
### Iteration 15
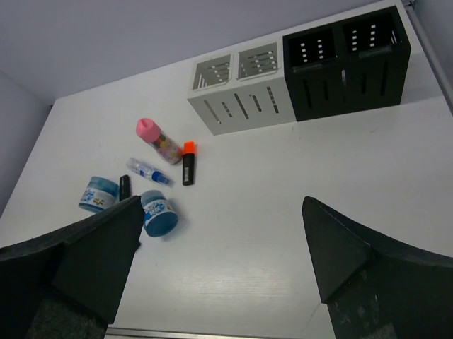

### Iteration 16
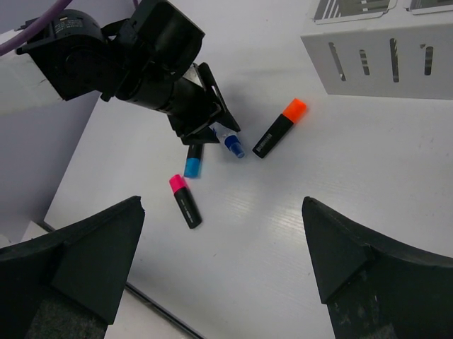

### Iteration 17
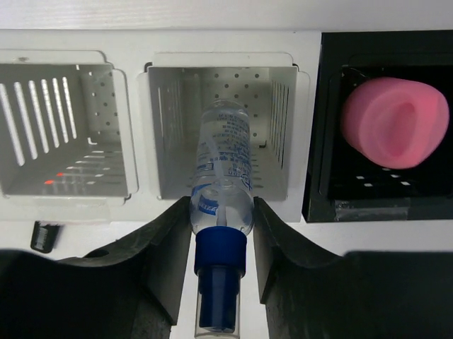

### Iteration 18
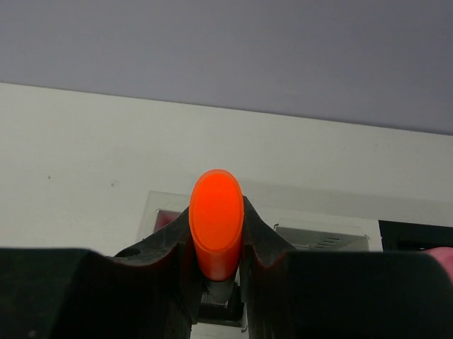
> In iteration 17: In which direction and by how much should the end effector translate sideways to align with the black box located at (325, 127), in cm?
5.5 cm to the right
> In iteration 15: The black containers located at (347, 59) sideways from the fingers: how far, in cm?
18.2 cm to the right
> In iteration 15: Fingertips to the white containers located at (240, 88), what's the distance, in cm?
38.3 cm
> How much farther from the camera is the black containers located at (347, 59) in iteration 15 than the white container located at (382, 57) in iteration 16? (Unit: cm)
13.2 cm
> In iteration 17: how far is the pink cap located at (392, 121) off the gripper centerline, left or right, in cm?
7.8 cm to the right
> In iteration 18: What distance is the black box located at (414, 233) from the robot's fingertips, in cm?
17.3 cm
